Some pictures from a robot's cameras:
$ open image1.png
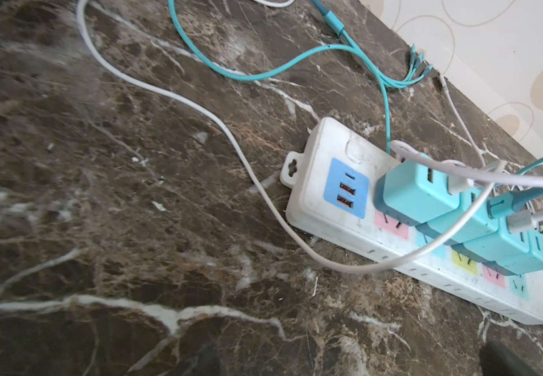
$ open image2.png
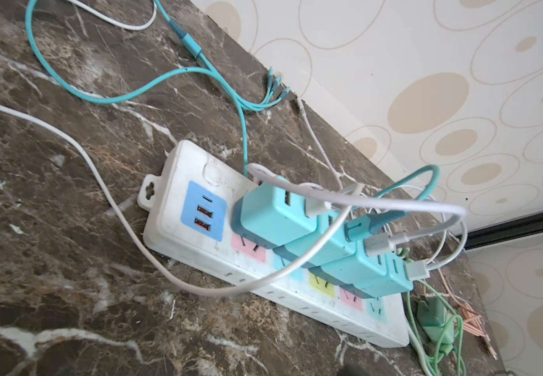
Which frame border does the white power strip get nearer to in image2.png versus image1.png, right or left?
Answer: Left
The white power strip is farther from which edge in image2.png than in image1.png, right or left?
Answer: Right
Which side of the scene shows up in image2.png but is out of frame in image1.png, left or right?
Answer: Right
